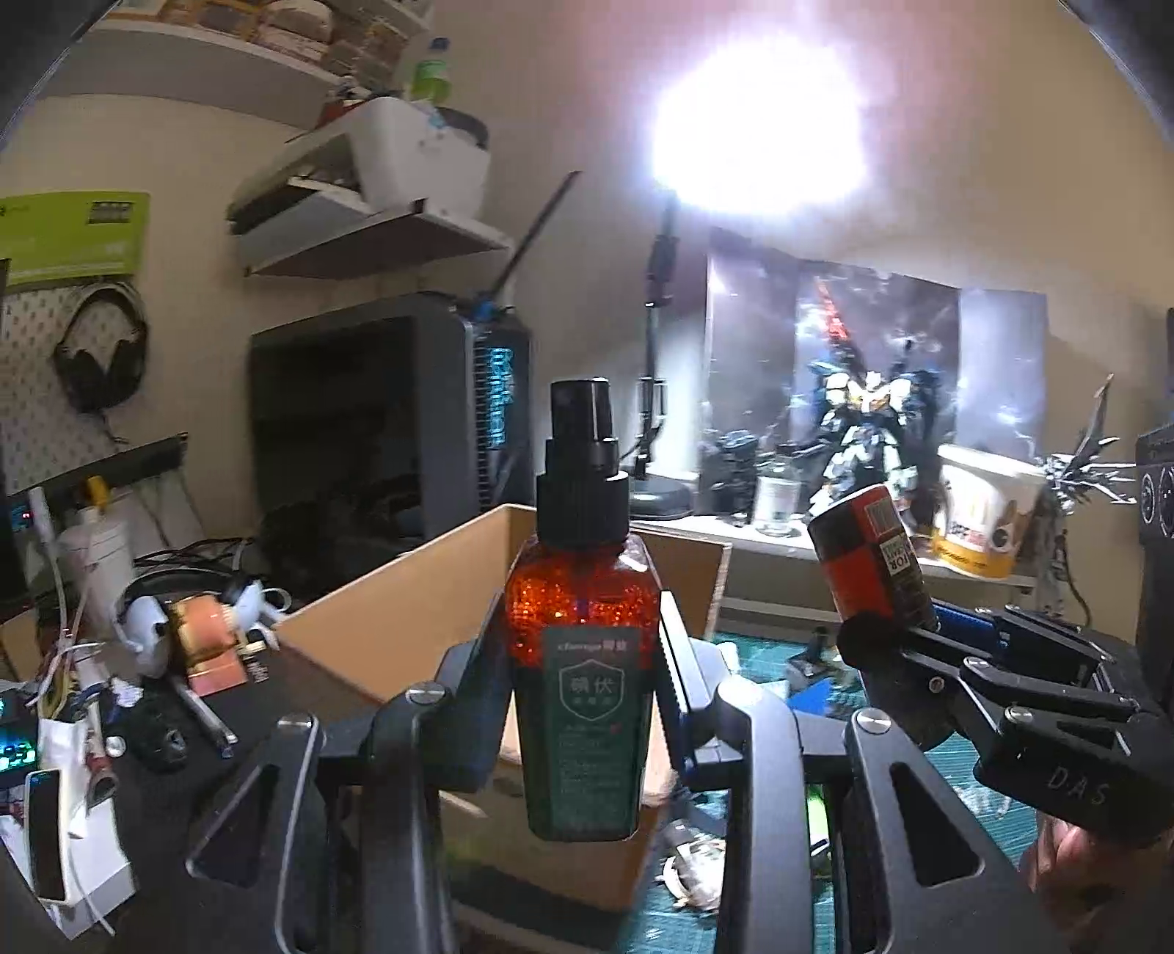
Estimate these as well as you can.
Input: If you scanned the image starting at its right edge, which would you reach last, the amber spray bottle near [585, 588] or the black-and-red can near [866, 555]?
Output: the amber spray bottle
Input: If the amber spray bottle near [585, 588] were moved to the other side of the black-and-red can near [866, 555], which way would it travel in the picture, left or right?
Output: right
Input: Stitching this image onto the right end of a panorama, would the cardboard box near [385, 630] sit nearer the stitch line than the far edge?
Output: yes
